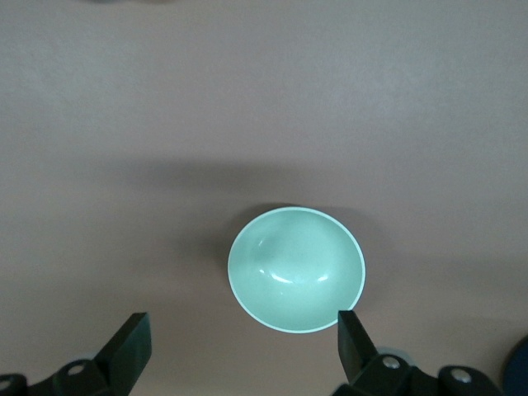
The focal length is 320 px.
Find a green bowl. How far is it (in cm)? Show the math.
Position in the image: (295, 266)
Edge pixels: (250, 315), (341, 224)
Apparent size = sqrt((341 - 250)^2 + (315 - 224)^2) = 129 px
Physical size ≈ 14.0 cm
Distance from the camera = focal length * physical size / apparent size = 320 * 14.0 / 129 = 34.7 cm
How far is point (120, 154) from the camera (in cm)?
36.1
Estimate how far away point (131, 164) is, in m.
0.362
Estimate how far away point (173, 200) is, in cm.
36.5
